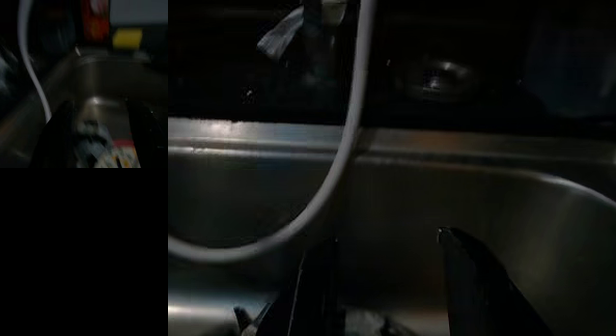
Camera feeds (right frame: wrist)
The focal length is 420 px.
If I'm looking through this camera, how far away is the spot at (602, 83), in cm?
35.7 centimeters.
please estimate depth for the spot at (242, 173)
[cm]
35.1 centimeters.
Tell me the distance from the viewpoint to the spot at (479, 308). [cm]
8.2 centimeters.
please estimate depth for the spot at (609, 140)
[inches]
14.4 inches.
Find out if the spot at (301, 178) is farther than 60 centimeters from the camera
No.
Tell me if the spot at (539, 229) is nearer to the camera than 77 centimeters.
Yes.
